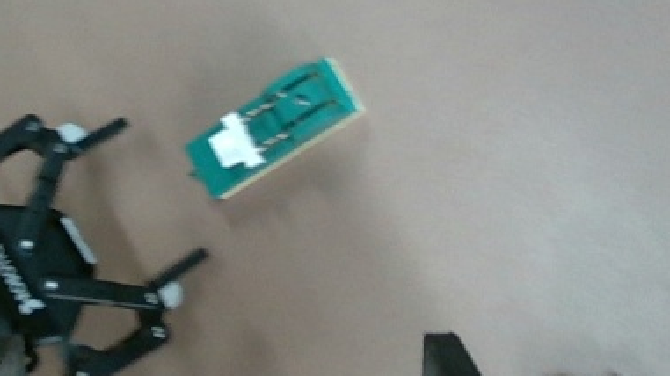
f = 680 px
Lateral shift needed to align the end effector with the switch at (276,129)? Right by 21 mm.
How far is it, along the gripper's heading, from the fingertips to the switch at (276,129)? 298 mm.
